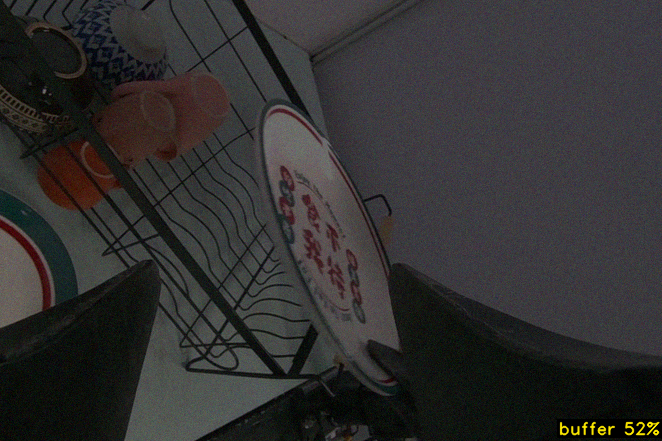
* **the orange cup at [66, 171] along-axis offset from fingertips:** 17.9 centimeters
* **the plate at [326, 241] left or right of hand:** right
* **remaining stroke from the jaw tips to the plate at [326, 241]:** 8.9 centimeters
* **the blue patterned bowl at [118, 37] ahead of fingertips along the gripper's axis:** 35.1 centimeters
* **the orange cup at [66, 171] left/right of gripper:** left
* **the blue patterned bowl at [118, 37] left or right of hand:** left
